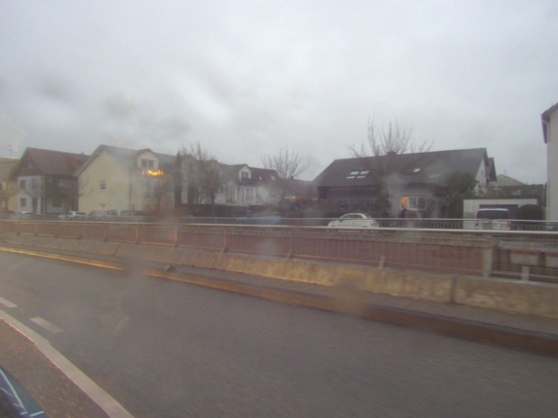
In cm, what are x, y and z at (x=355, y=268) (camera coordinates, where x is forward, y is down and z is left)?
(1528, 249, -334)

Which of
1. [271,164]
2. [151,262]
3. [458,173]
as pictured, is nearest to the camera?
[151,262]

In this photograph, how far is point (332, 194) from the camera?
41655 millimetres

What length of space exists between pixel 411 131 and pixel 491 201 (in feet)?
40.6

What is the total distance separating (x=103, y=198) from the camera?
44.9 meters

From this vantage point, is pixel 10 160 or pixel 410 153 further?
pixel 10 160

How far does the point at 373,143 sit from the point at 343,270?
21.4 ft

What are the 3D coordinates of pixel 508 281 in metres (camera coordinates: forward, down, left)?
(11.56, 2.35, -7.61)

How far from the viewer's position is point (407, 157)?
16.2m

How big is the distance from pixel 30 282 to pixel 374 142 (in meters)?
13.3

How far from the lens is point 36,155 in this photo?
53757 millimetres

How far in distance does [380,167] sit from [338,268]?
4739 mm

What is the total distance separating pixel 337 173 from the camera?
41651mm

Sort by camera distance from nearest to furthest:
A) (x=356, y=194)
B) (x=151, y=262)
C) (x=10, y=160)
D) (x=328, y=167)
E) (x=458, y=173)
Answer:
(x=151, y=262) → (x=458, y=173) → (x=356, y=194) → (x=328, y=167) → (x=10, y=160)

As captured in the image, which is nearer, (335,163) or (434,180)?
(434,180)

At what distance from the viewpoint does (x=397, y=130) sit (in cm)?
1809

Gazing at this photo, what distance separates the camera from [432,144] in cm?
1593

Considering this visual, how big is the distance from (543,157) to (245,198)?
42.7 metres

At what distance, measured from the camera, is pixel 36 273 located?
9.21 metres

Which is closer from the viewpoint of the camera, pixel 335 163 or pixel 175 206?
pixel 175 206

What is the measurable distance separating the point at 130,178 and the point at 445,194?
34.4 metres

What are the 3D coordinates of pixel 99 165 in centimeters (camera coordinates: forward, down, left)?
(4527, -539, 2251)

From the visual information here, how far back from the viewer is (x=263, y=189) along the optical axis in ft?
227
